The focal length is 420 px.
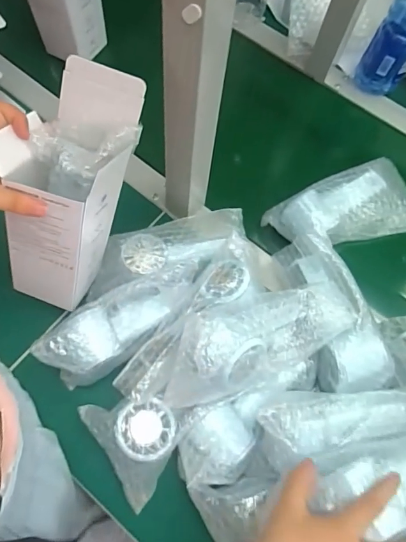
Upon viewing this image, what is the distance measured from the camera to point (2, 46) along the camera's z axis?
0.639m

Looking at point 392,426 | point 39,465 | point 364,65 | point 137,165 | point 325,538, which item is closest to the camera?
point 325,538

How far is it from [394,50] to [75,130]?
49.4 cm

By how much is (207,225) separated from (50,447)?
286 millimetres

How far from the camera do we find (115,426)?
0.420 metres

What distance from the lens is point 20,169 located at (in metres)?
0.352

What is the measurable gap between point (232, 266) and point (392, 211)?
0.822 feet

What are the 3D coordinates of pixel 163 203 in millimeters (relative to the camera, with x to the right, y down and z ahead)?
(-55, -95, 577)

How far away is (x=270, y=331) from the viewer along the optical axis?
433 millimetres

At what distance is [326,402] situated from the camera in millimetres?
424

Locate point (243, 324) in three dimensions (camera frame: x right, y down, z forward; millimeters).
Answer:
(38, 50, 406)

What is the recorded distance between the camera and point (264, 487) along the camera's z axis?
413mm

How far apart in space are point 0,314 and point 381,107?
63.7 centimetres

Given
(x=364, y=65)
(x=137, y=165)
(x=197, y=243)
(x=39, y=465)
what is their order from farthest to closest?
(x=364, y=65) → (x=137, y=165) → (x=197, y=243) → (x=39, y=465)

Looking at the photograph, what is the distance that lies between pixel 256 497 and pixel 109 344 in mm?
202

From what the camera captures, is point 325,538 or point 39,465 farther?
point 39,465

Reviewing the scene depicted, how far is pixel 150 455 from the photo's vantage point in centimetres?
41.3

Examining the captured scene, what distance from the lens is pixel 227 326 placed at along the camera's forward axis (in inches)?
15.67

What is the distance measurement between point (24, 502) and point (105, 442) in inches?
3.58

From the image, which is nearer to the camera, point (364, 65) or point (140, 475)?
point (140, 475)

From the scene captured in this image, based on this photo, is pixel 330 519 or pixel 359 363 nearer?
pixel 330 519

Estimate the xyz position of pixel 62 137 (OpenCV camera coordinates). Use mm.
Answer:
(-126, -120, 366)

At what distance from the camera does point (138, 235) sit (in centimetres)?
49.0
